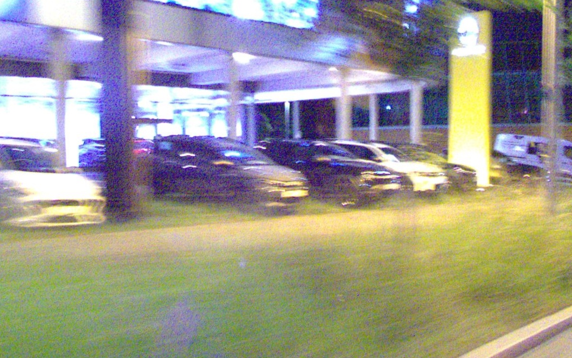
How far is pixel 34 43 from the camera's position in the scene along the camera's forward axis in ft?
58.2

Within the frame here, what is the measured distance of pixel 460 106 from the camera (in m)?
21.7

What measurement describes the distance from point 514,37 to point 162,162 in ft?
146

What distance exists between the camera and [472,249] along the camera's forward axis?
6375 mm

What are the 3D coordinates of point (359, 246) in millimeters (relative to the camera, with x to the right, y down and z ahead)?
(865, 775, 6677)

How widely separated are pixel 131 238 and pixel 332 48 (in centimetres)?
425

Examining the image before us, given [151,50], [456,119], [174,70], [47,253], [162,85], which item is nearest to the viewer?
[47,253]

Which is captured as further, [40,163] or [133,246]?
[40,163]

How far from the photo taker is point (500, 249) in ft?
21.9

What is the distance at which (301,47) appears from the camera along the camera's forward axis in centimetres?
683

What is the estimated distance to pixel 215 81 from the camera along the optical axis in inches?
1050

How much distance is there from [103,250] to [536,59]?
49.7 m

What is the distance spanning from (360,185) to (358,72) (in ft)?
26.8

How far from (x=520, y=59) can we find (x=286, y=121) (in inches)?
819

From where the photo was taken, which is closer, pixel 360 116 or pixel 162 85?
pixel 162 85

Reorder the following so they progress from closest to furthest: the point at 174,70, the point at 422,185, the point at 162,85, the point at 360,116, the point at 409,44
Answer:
the point at 409,44, the point at 422,185, the point at 174,70, the point at 162,85, the point at 360,116

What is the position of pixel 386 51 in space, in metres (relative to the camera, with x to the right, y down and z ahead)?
(1.08, -1.34, 6.02)

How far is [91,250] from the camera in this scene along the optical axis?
7.10m

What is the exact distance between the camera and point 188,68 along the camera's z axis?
25.5 metres

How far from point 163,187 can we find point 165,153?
0.83m

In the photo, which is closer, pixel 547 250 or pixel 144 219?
pixel 547 250

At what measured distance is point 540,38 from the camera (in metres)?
49.8

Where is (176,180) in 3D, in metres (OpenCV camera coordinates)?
(-2.74, 0.04, 13.21)
